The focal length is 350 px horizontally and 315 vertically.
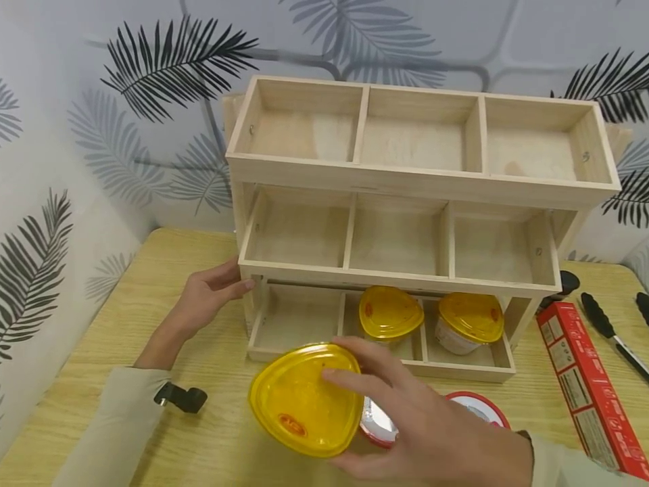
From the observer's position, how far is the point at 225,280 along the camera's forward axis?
52.2 cm

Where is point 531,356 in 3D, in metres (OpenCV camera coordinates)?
(0.338, 0.204, 0.548)

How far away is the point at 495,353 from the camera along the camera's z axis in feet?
1.79

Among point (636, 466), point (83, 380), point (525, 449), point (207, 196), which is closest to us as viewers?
point (525, 449)

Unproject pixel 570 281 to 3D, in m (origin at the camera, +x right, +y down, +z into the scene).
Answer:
(0.397, 0.068, 0.539)

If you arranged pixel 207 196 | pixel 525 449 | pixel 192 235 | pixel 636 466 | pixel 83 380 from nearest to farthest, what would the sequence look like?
pixel 525 449 < pixel 636 466 < pixel 83 380 < pixel 207 196 < pixel 192 235

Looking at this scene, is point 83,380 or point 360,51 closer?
point 360,51

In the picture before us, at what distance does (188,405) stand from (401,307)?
1.033 feet

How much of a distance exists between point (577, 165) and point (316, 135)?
30.6 centimetres

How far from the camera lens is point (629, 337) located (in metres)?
0.58

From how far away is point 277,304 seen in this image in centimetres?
63.9

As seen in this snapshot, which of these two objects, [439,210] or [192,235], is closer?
[439,210]

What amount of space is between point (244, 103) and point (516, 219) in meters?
0.40

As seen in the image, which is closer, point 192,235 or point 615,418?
point 615,418

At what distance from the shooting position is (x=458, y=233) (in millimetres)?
477

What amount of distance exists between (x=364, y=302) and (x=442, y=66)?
363 millimetres

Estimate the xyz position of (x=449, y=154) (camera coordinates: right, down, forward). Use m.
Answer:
(0.149, -0.118, 0.407)

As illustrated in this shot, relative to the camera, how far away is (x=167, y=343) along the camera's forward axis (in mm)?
451

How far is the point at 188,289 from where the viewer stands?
49.7 centimetres

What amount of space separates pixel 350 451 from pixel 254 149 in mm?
354

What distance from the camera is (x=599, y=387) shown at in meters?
0.46

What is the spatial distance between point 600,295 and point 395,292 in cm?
43.4

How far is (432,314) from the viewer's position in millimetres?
578
